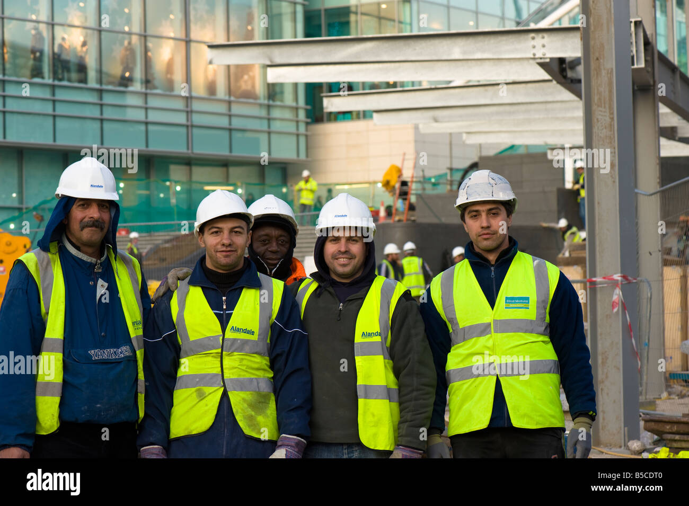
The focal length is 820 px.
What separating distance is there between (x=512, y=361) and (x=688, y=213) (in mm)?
6420

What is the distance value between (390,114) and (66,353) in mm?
13470

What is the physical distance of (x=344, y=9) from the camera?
3784 centimetres

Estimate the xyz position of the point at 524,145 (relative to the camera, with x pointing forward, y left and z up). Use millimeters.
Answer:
(28031, -6188, 3671)

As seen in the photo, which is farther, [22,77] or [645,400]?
[22,77]

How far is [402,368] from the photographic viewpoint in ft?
13.2

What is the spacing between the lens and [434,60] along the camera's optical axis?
1163cm

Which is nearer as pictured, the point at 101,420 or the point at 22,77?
the point at 101,420

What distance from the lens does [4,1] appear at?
2967 cm

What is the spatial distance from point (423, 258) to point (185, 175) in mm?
15412

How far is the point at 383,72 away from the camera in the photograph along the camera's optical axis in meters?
12.6

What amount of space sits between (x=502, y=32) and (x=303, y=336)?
7.84 m

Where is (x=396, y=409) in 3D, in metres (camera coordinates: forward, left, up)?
(4.04, -0.26, -0.77)

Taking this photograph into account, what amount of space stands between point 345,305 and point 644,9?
9.03 m

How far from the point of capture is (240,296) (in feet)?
13.5

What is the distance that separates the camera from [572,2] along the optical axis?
13023 millimetres

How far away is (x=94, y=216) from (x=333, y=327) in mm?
1325

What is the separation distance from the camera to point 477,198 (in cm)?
427

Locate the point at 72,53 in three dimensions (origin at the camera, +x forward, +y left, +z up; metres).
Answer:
(31.12, 10.34, 7.59)

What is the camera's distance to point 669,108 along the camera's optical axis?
12.9 meters
